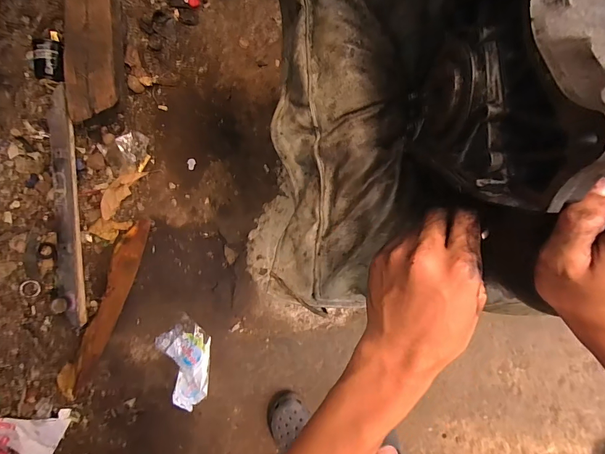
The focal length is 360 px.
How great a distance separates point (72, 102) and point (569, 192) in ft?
3.048

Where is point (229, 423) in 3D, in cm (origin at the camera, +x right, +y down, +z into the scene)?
(-17.9, 47.2, 88.3)

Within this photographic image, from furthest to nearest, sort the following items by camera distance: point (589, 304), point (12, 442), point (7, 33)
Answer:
point (12, 442) > point (7, 33) > point (589, 304)

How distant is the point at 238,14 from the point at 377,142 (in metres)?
0.781

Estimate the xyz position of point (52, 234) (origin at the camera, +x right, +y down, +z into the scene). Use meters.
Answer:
(-0.602, 0.017, 0.816)

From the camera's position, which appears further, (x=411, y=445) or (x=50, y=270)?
(x=411, y=445)

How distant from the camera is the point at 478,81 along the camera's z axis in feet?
0.818

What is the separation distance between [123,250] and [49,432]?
1.516 ft

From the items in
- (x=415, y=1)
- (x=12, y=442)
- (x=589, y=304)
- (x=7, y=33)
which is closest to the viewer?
(x=589, y=304)

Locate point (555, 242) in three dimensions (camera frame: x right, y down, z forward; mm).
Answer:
(148, 8, 222)

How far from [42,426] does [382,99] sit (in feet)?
3.357

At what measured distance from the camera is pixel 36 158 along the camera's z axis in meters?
0.803

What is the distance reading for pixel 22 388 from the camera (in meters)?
0.815

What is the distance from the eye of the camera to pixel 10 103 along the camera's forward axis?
0.769 metres

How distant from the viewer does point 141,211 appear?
0.870 metres

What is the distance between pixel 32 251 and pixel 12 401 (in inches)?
14.04

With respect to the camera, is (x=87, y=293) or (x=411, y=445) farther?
(x=411, y=445)

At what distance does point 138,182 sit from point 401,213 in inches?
28.56

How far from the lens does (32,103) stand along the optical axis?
802 millimetres

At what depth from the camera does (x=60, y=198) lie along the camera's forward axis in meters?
0.775

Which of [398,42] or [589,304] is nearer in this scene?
[589,304]

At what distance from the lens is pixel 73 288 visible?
78.3 cm

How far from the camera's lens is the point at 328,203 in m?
0.393
